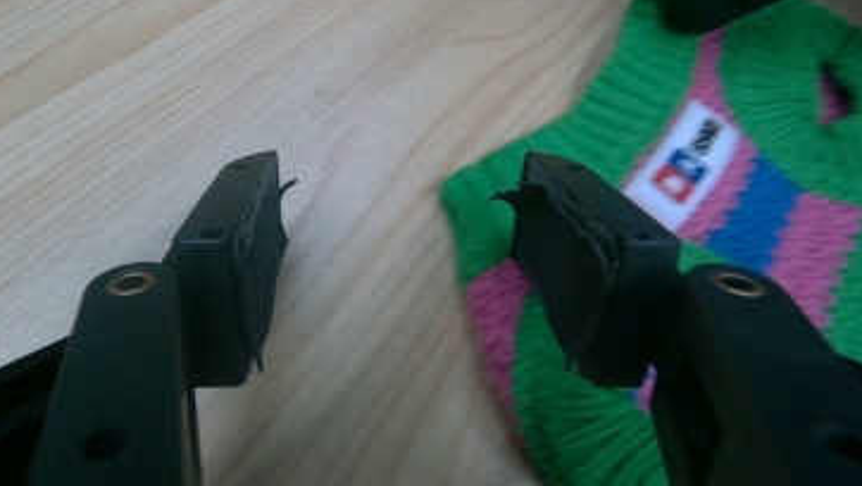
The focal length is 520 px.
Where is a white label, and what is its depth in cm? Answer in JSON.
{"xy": [667, 189], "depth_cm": 12.1}
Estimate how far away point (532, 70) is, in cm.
14.4
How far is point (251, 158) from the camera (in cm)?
9.8
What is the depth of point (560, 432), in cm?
9.2
